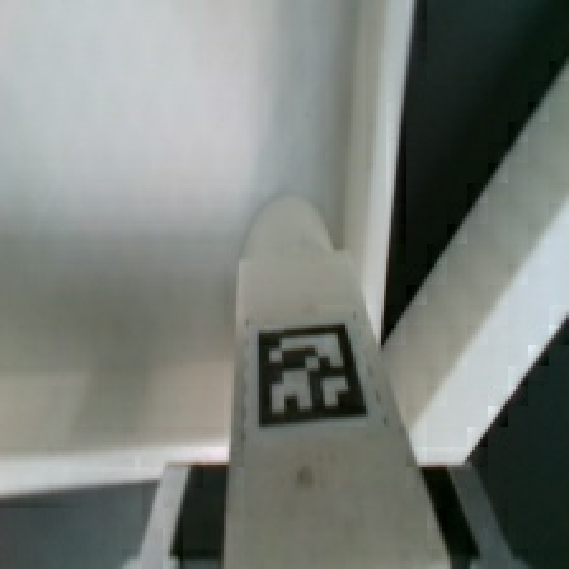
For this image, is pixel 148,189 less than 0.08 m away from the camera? no
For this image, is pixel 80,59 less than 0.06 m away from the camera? no
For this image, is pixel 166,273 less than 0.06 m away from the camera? no
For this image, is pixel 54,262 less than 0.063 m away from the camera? no
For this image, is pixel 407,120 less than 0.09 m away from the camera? no
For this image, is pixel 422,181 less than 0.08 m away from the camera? no
